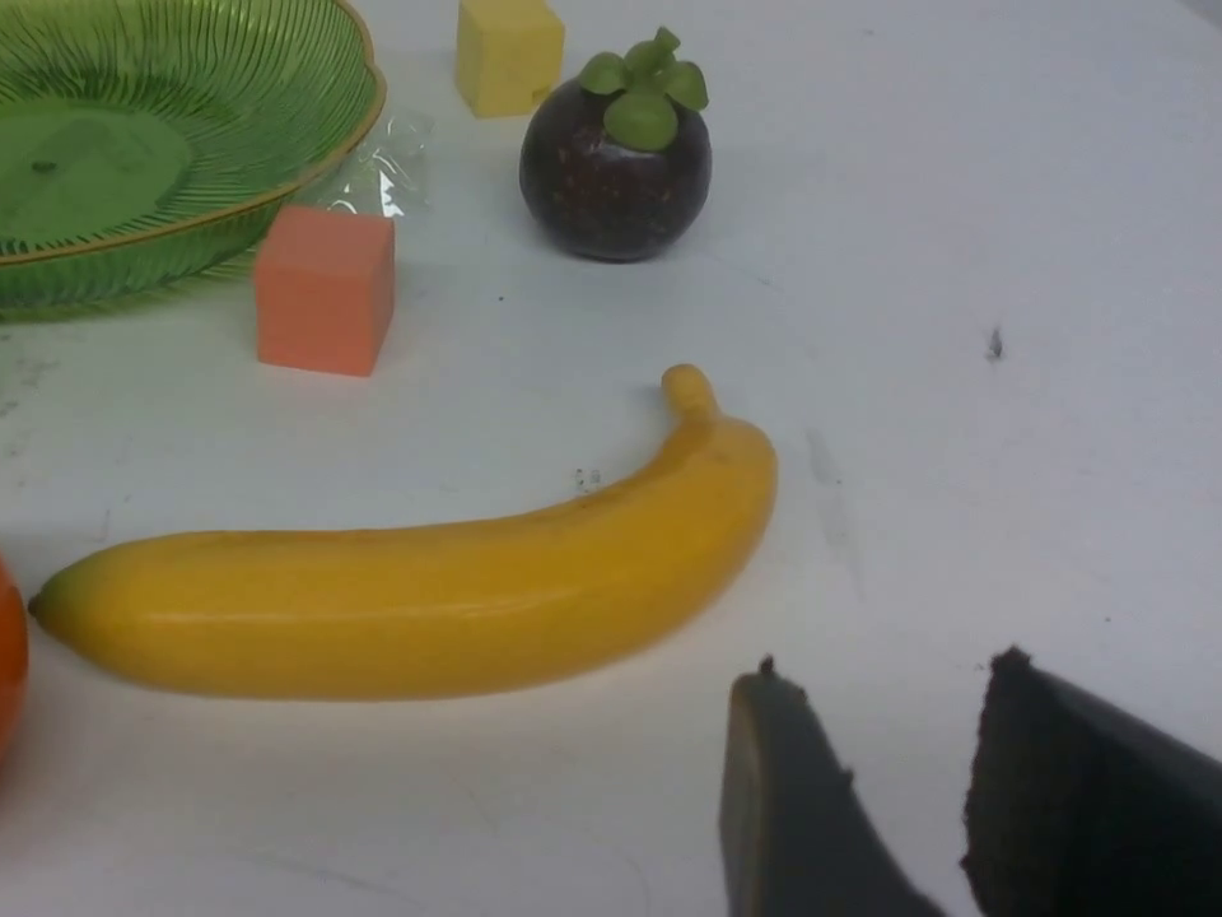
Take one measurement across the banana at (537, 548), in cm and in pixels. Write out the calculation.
Physical size ~ 16.7 cm
Opposite edges: (129, 680), (776, 472)
Apparent size = sqrt((776 - 129)**2 + (680 - 472)**2) = 680 px
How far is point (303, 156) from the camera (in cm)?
42.4
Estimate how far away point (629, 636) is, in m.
0.268
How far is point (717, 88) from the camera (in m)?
0.509
